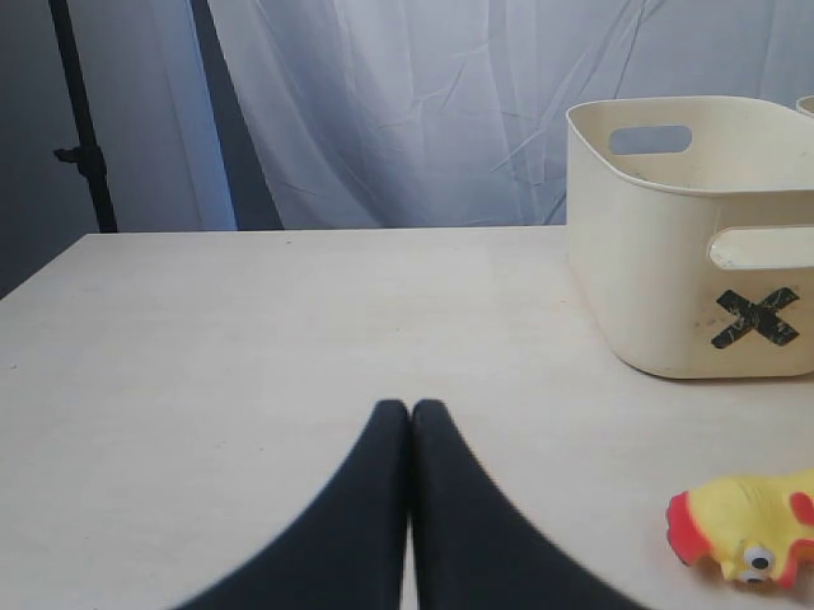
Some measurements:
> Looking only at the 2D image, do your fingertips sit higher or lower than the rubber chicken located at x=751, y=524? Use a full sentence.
The fingertips are higher in the 2D image.
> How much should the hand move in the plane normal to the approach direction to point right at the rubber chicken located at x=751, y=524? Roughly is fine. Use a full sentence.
Move the gripper 16 centimeters to the right and 14 centimeters down.
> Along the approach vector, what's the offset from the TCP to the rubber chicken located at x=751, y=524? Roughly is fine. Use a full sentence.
For the fingertips to be even with the rubber chicken located at x=751, y=524, the arm must advance 13 centimeters.
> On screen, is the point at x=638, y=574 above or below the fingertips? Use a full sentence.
In the image, the point at x=638, y=574 is below the fingertips.
